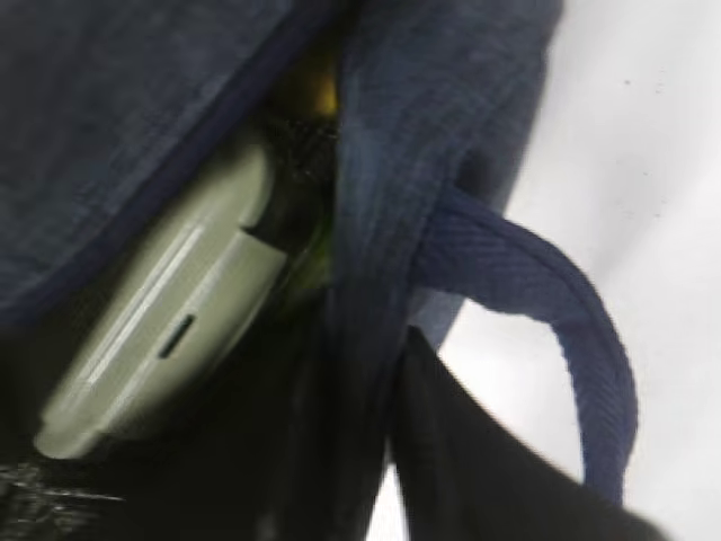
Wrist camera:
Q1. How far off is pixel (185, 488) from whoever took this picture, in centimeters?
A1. I'd say 6.6 cm.

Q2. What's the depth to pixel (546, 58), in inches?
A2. The depth is 10.0 in.

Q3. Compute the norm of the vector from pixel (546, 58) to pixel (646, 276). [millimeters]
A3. My estimate is 113 mm.

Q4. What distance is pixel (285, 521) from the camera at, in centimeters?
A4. Depth: 6.5 cm.

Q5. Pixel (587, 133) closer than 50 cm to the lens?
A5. yes

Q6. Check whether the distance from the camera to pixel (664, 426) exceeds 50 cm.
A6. no

